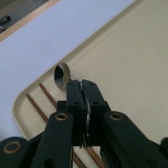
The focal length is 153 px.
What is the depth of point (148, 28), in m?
0.239
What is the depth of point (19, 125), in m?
0.191
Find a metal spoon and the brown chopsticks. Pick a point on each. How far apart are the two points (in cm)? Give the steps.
Metal spoon: at (62, 75), depth ≈ 19.6 cm
Brown chopsticks: at (38, 109), depth ≈ 20.6 cm
Gap across the image ≈ 5.7 cm
Depth gap = 20.6 - 19.6 = 1.0 cm
Total distance = √(gap across the image² + depth gap²) = √(5.7² + 1.0²) = 5.8 cm
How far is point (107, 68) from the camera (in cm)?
21.6
